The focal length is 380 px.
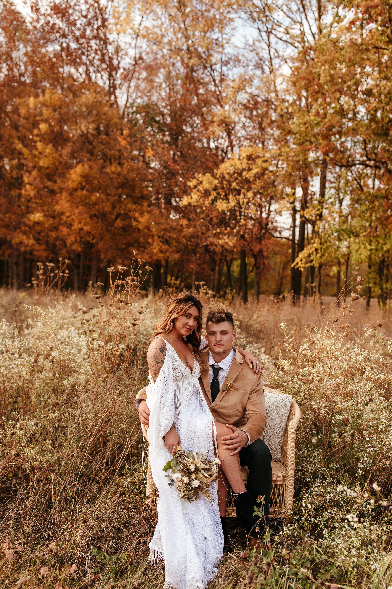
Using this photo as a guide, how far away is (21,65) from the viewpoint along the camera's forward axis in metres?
17.1

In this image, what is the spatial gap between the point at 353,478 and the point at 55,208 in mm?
13281

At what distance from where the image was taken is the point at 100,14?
17.3 metres

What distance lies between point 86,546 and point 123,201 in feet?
43.6

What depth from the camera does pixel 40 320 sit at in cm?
448

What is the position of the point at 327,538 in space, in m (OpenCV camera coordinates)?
(0.83, 1.54, 2.40)

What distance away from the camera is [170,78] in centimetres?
1603

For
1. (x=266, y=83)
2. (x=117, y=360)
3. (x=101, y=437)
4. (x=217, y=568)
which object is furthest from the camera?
(x=266, y=83)

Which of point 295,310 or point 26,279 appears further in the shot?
point 26,279

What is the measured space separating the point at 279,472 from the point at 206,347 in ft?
3.50

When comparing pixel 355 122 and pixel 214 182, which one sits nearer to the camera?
pixel 355 122

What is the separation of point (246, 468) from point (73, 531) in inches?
50.8

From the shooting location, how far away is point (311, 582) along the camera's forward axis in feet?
7.18

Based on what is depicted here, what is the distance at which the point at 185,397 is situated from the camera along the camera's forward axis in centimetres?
282

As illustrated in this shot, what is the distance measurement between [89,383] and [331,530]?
2.46 meters

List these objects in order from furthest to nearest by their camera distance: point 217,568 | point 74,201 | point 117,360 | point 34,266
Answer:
point 34,266, point 74,201, point 117,360, point 217,568

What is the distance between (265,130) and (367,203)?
635 centimetres

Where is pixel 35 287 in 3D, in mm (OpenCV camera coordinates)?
(-3187, -148, 7555)

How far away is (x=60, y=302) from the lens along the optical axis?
6.47 m

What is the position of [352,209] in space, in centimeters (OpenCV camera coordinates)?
(391, -212, 954)

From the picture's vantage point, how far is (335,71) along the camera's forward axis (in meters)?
8.31

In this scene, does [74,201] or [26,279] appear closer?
[74,201]

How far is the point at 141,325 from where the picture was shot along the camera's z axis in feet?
17.4
